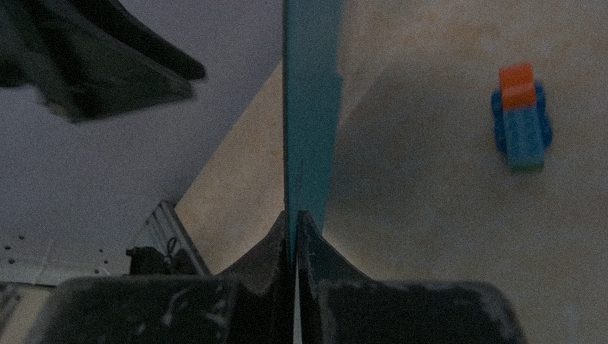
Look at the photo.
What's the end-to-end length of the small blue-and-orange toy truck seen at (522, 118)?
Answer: 0.124 m
